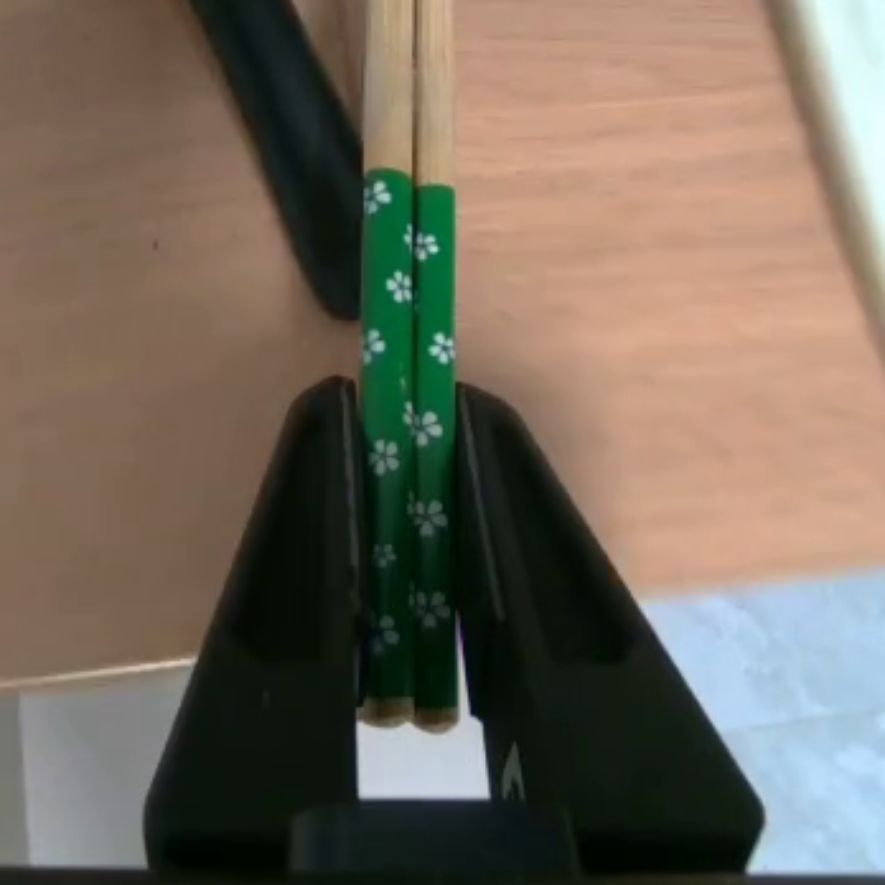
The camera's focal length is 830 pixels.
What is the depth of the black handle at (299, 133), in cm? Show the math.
Physical size ≈ 1.9 cm
Edges: (255, 152), (347, 113)
Size in the image = √((347 − 255)² + (152 − 113)²) = 100 px
Distance = focal length × physical size / size in the image = 830 × 1.9 / 100 = 15.8 cm
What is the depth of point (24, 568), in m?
0.163
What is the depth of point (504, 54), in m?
0.179
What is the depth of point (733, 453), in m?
0.173
